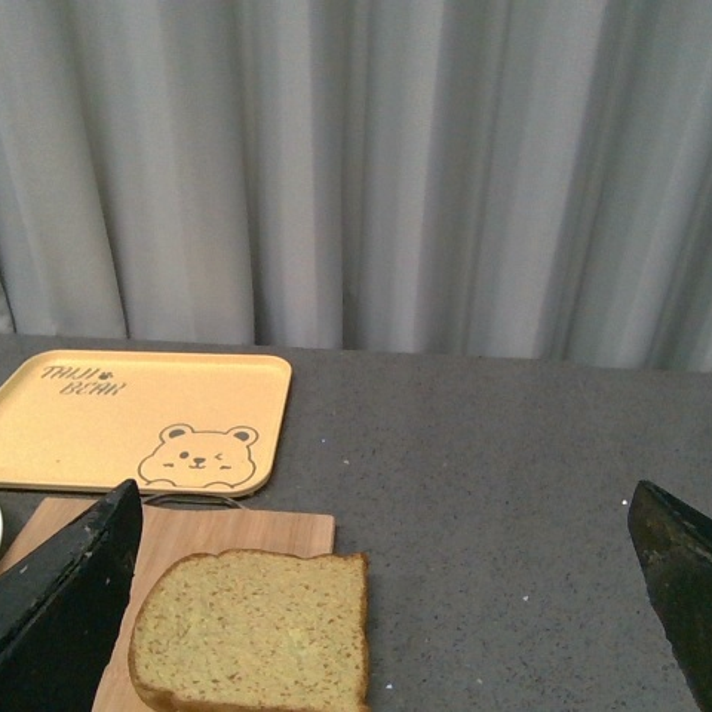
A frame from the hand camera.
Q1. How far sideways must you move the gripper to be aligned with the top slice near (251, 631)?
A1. Estimate: 0.055 metres to the left.

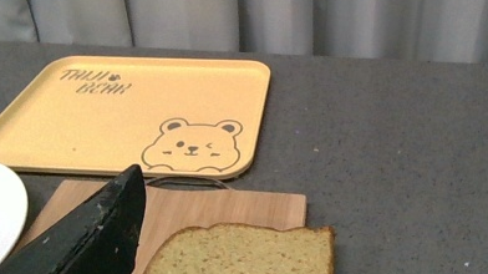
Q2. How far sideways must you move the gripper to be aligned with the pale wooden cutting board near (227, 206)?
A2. Estimate: 0.076 metres to the left.

